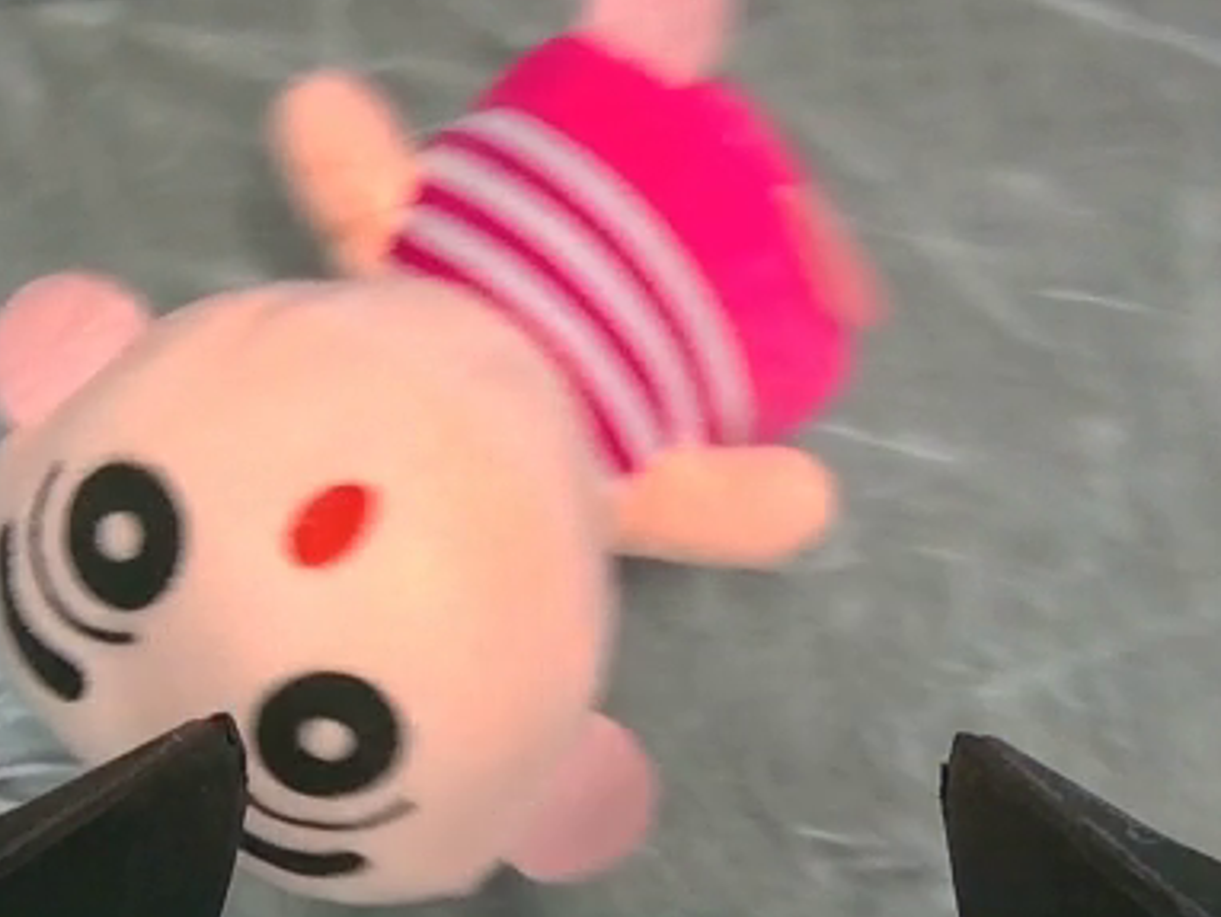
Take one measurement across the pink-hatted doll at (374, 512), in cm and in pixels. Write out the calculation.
Physical size ≈ 16.8 cm
Edge pixels: (24, 684), (869, 271)
Size in the image = √((869 - 24)² + (684 - 271)²) = 941 px
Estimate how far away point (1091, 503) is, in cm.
33.2
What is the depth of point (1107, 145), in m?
0.332
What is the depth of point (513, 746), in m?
0.204
